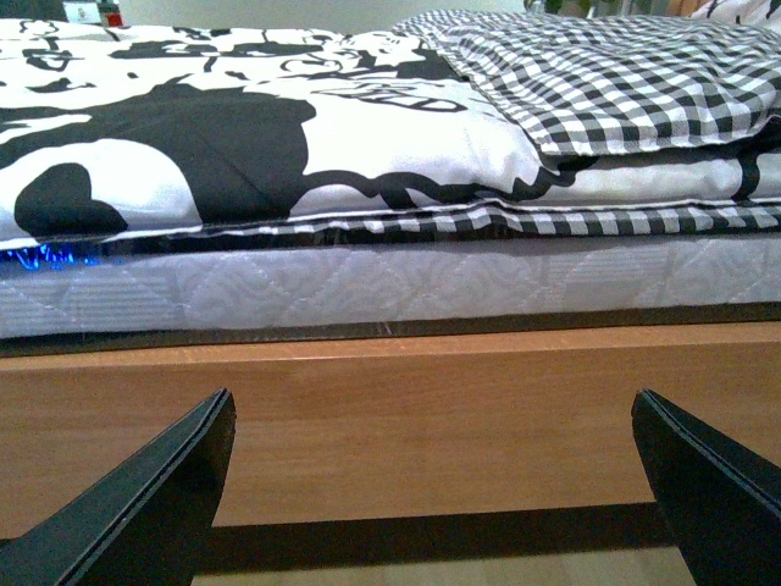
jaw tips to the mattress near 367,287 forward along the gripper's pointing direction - 0.19 m
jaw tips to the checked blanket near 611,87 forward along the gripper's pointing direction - 0.29 m
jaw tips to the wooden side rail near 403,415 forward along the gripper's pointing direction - 0.16 m
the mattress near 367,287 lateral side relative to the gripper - left
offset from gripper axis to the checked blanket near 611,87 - 0.14 m right / 0.03 m up
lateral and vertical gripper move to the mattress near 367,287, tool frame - 0.02 m left / 0.07 m down
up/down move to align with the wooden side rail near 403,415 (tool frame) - 0.16 m down
